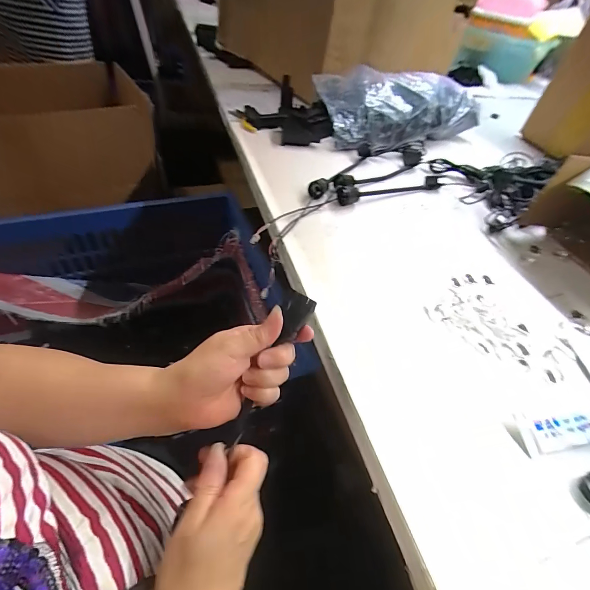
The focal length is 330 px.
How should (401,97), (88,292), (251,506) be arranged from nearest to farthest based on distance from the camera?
(251,506) < (401,97) < (88,292)

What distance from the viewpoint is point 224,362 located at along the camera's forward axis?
10.21 inches

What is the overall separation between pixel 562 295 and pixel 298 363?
403mm

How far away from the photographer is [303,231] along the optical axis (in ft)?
1.568

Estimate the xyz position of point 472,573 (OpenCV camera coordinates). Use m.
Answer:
(0.155, 0.244, 0.287)

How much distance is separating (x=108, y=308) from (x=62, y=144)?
1.804ft

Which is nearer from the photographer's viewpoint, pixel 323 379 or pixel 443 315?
pixel 443 315

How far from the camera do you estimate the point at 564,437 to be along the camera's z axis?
29.7cm

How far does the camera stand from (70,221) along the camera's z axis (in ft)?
2.841

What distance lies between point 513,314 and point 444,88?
577 millimetres

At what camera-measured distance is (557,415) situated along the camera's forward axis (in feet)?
1.018

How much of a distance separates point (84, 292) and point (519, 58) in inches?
65.83

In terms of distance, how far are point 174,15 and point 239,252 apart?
1109 mm

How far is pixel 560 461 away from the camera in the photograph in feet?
0.951

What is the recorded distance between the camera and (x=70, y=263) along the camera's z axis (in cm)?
92.1

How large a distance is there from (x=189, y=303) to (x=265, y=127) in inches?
27.38

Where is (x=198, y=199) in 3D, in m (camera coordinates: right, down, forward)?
(-0.274, -0.270, 0.927)

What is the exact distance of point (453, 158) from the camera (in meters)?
0.798

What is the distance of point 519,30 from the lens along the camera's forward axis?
115.4 cm

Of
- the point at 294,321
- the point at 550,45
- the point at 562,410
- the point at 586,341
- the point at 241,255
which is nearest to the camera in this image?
the point at 294,321

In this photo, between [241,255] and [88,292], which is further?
[88,292]

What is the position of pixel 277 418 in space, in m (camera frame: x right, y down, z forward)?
(-0.038, 0.271, 0.719)

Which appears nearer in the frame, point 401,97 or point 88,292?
point 401,97
